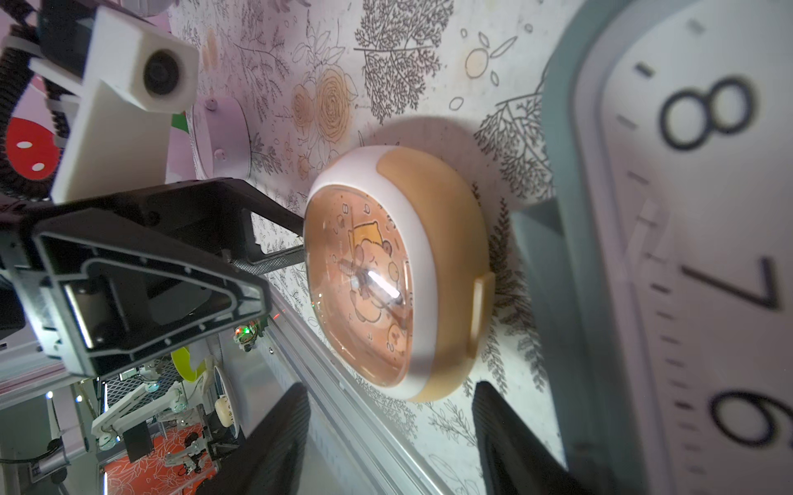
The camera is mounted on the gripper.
Along the gripper's forward direction, how far do the fingertips have left to the alarm clock seen at <395, 234>? Give it in centimeters.
Answer:
2.1
pointing at the alarm clock seen at <395, 234>: required horizontal and vertical move
Give it in centimeters.
Answer:
right by 0.0, up by 4.9
